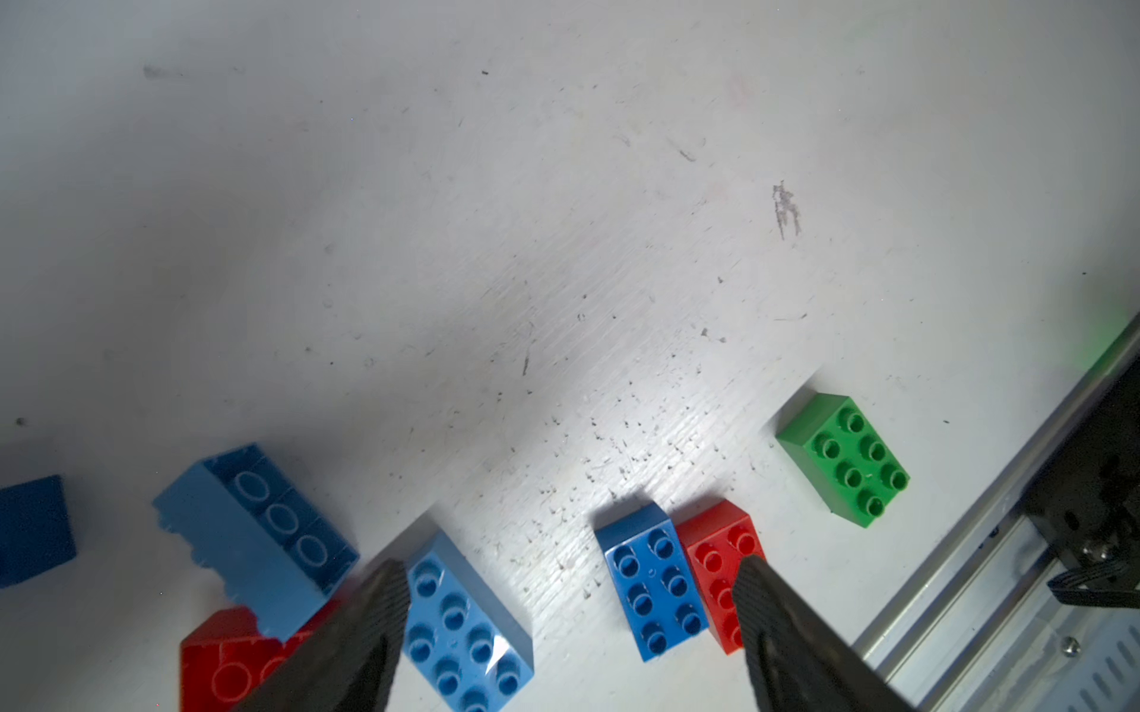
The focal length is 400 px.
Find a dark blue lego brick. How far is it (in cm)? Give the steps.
Position in the image: (651, 572)
Edge pixels: (618, 593), (688, 567)
Size in pixels = sqrt((688 - 618)^2 + (593 - 567)^2) = 75 px
True size: about 3.1 cm
Distance = focal length * true size / size in pixels = 400 * 3.1 / 75 = 16.5 cm
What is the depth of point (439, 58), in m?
0.175
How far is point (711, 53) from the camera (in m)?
0.192
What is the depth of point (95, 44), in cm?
15.8
